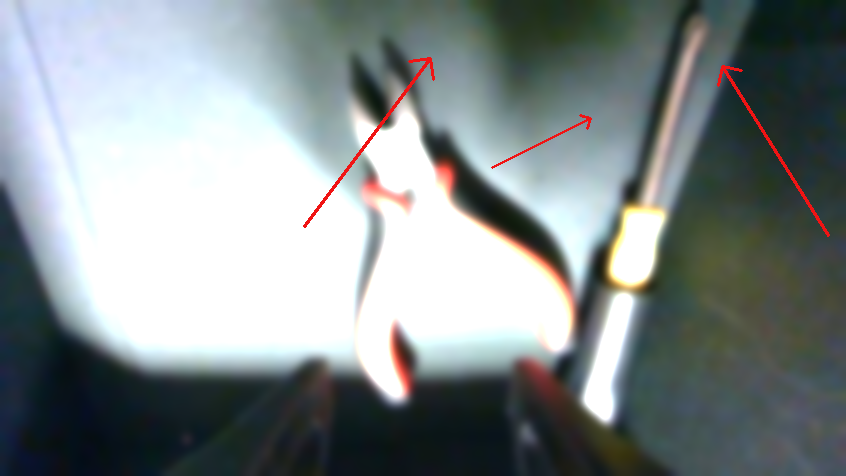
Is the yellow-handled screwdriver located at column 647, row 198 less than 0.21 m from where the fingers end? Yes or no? yes
